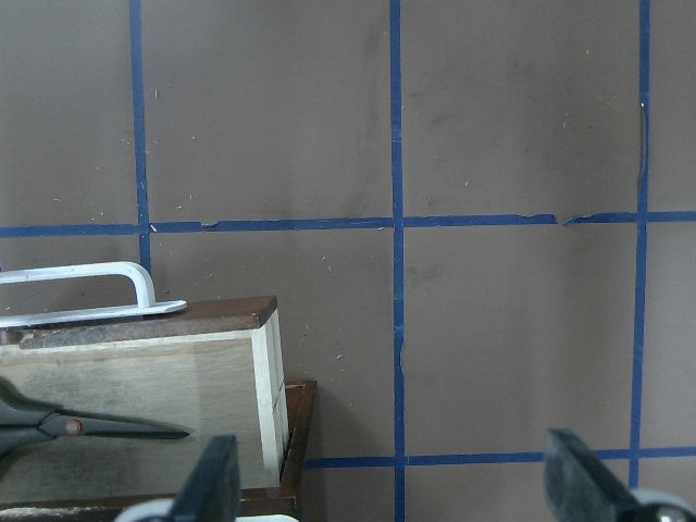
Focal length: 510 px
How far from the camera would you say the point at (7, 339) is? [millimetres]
352
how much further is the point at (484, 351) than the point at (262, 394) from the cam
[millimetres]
169
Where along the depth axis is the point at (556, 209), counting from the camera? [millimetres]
488
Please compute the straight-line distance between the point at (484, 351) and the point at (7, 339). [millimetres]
402
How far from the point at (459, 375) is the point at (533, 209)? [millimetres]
178
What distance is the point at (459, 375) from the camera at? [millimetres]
500
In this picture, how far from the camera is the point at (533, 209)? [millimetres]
488
